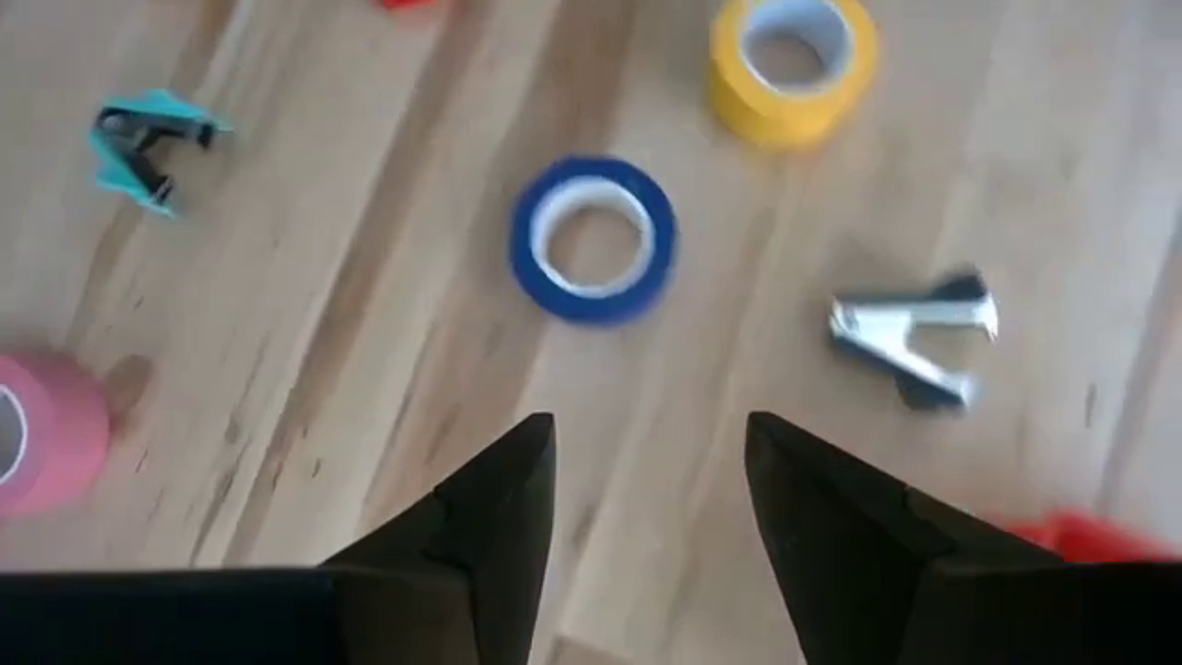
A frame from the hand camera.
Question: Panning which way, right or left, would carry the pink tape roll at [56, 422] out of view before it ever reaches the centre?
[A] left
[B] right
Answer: B

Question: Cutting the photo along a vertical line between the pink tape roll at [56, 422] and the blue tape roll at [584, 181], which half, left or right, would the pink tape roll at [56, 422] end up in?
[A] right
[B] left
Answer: B

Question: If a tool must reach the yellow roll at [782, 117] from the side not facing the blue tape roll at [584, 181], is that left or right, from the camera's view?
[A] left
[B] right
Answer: B

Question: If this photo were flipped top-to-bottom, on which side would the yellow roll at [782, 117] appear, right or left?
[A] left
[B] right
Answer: B

